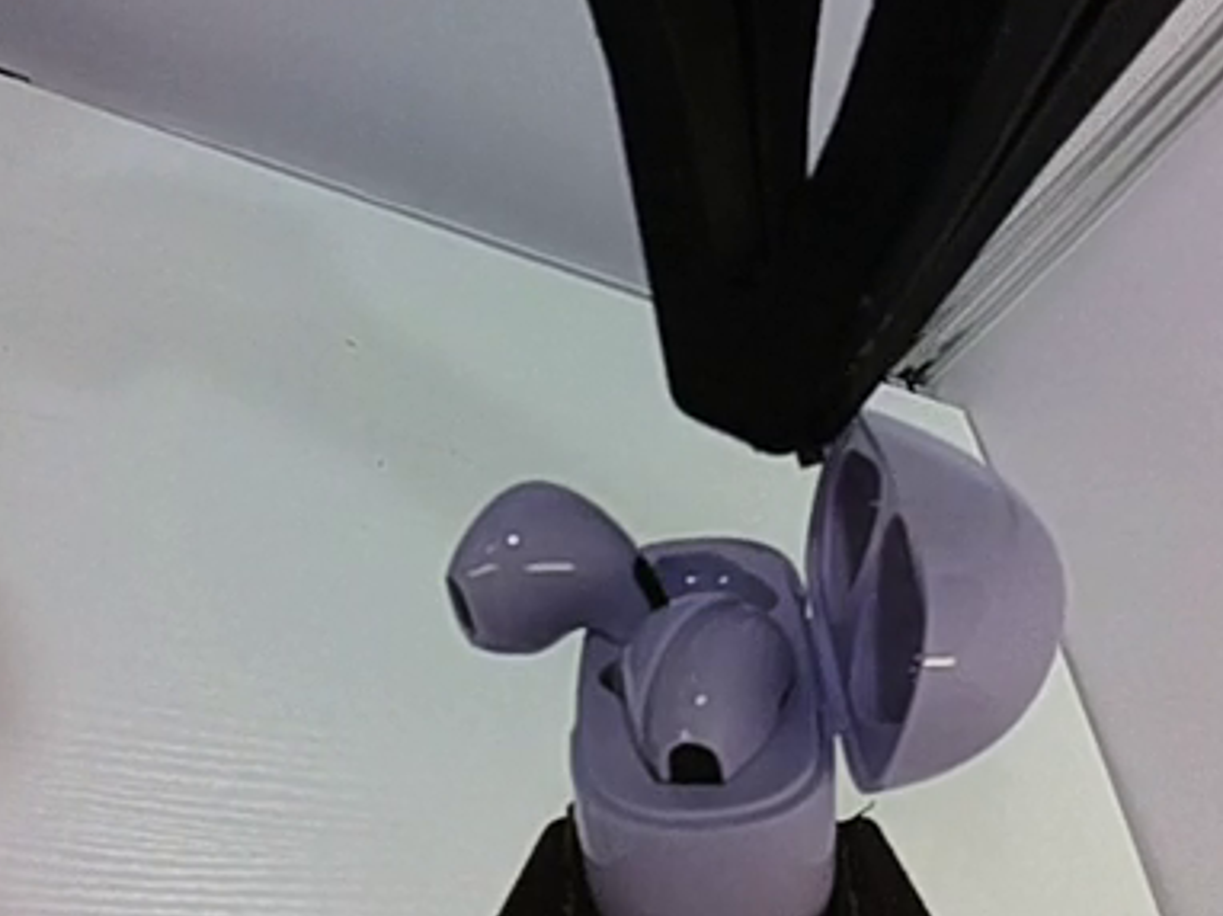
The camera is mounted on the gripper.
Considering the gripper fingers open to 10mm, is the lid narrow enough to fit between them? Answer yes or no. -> No.
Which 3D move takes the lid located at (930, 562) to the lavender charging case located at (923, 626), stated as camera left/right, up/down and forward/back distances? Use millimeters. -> 1mm left; 4mm down; 3mm back.
